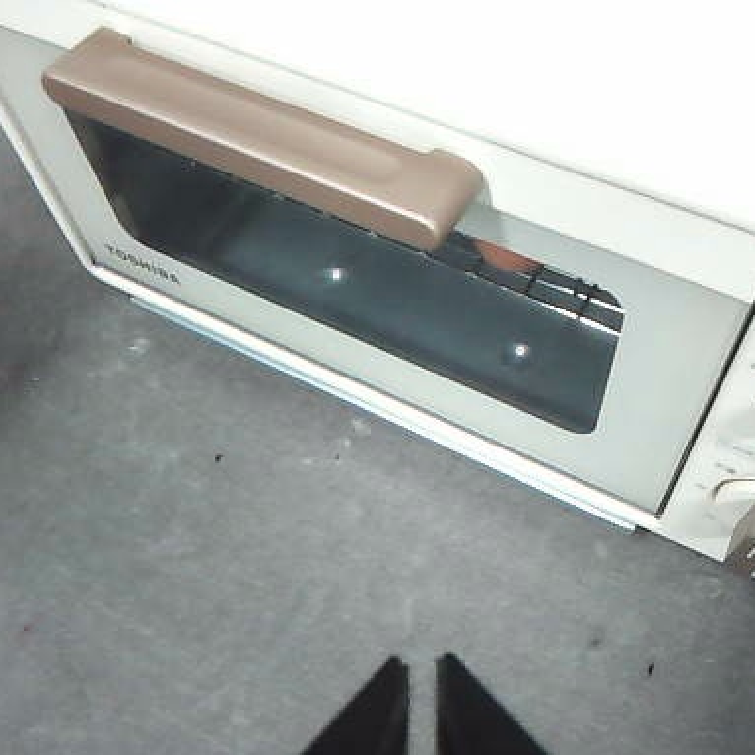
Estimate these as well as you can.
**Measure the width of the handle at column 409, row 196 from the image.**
0.024 m

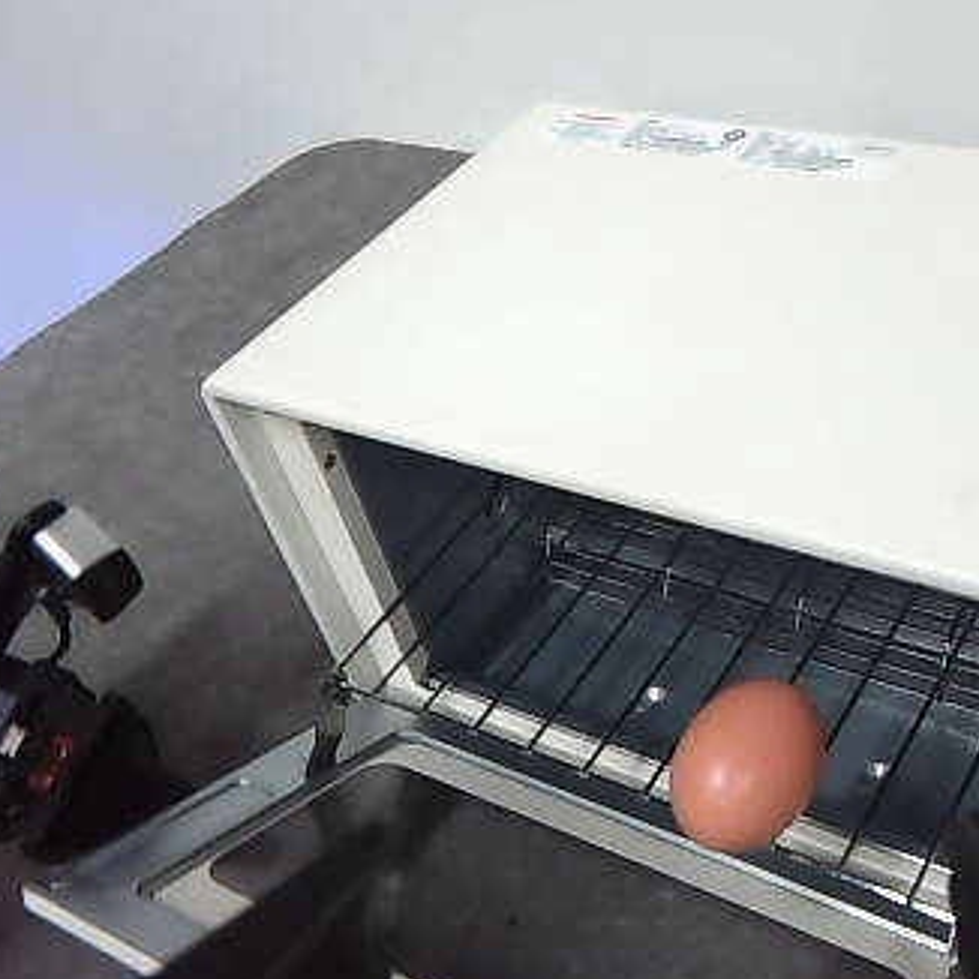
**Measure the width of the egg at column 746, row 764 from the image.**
0.059 m

